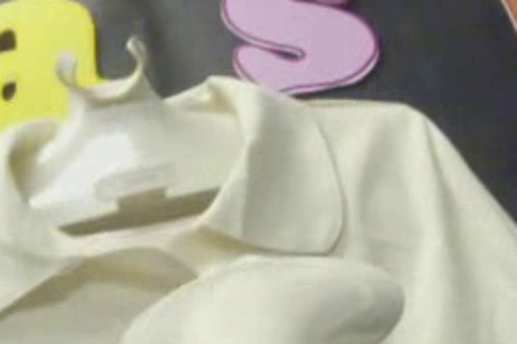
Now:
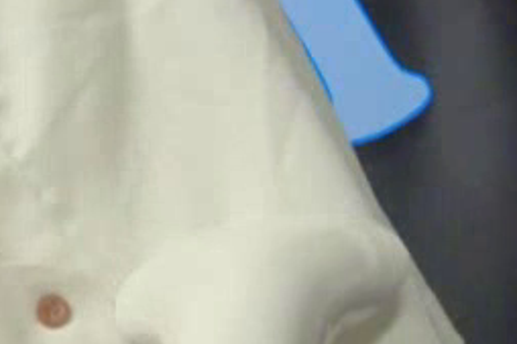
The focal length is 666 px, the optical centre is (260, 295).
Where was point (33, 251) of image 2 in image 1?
out of view
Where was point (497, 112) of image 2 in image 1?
out of view
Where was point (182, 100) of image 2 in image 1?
out of view
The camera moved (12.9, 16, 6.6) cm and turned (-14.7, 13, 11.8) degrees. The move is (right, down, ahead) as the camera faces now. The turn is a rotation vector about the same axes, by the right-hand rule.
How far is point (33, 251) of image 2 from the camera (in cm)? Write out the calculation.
In image 1: out of view, so can't triangulate
Depth ≈ 26.8 cm
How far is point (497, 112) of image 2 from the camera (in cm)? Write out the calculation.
In image 1: out of view, so can't triangulate
Depth ≈ 72.6 cm
